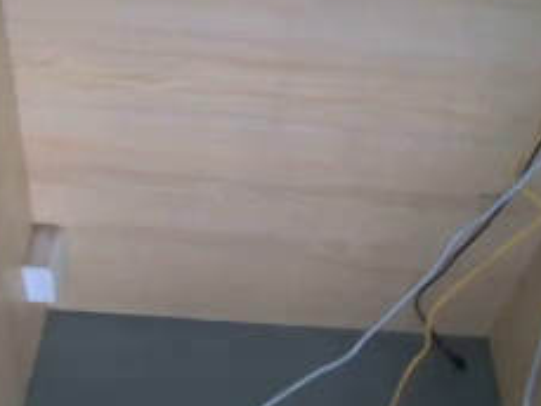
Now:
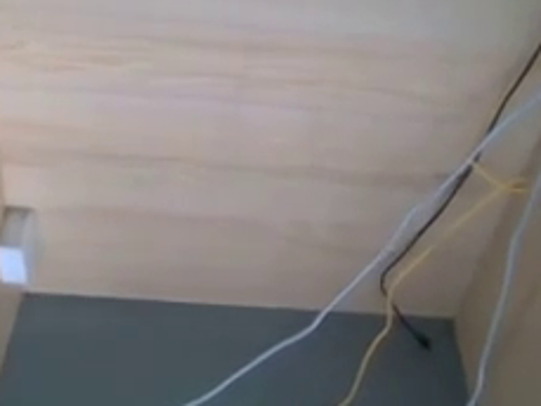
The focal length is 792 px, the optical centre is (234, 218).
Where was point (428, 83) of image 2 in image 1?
[475, 103]
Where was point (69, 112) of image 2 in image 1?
[102, 130]
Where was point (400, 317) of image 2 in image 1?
[435, 338]
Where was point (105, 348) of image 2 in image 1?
[133, 368]
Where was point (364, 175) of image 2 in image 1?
[404, 195]
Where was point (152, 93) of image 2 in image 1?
[188, 112]
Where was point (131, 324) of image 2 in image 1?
[159, 343]
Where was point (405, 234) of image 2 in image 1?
[443, 254]
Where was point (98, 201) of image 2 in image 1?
[128, 220]
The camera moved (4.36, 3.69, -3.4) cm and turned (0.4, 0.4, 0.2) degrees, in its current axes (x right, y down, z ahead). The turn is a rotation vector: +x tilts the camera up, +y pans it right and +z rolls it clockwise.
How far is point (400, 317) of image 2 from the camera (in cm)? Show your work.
In image 1: (435, 338)
Lens distortion: small
With the camera's turn undone = (435, 338) rotated by (-0.4, -0.4, -0.2) degrees = (430, 343)
Disparity in x = 430 - 400 = 30 px
Pixels from centre = 430 - 234 = 196 px
Depth = (focal length · move right - pixels from centre · move ahead) / disparity = (792 · 4.36 - 196 · (-3.4)) / 30 = (3453.12 - (-666.4)) / 30 = 4119.52 / 30 = 137.3 cm
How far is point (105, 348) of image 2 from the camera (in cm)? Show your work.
In image 1: (133, 368)
Lens distortion: small
With the camera's turn undone = (133, 368) rotated by (-0.4, -0.4, -0.2) degrees = (128, 374)
Disparity in y = 374 - 348 = 26 px
Pixels from centre = 374 - 218 = 156 px
Depth = (focal length · move down - pixels from centre · move ahead) / disparity = (792 · 3.69 - 156 · (-3.4)) / 26 = (2922.48 - (-530.4)) / 26 = 3452.88 / 26 = 132.8 cm
